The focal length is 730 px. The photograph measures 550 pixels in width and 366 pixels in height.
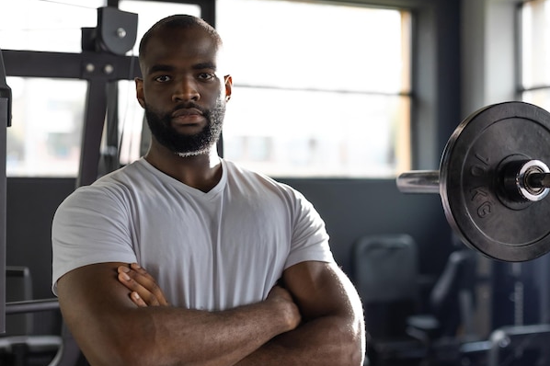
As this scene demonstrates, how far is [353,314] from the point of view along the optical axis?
145cm

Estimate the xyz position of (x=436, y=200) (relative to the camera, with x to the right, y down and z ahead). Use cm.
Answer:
(110, 12, 497)

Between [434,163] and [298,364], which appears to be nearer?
[298,364]

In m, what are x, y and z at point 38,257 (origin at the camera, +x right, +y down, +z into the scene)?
(-1.20, 0.38, 3.71)

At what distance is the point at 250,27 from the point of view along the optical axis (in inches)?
179

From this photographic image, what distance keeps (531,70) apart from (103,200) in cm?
415

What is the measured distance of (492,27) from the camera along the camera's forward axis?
4882 mm

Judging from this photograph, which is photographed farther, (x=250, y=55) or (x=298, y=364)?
(x=250, y=55)

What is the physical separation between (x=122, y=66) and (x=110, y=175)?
1.55 ft

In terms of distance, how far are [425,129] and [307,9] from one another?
118 centimetres

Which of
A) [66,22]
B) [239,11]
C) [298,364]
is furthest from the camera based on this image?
[239,11]

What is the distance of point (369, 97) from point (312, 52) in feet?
1.68

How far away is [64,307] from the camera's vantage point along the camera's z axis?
1263 millimetres

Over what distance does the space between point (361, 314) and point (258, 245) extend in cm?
26

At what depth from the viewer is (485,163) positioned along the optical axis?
3.59 ft

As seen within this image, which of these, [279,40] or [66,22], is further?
[279,40]

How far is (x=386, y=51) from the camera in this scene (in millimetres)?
5011

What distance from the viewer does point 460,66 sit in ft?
16.9

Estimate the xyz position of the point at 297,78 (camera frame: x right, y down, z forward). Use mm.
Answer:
(144, -669, 4679)

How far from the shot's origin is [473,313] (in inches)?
180

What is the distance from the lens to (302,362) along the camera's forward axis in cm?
134

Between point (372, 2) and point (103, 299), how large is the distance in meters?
3.98

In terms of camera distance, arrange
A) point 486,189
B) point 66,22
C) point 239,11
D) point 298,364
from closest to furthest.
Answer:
point 486,189, point 298,364, point 66,22, point 239,11
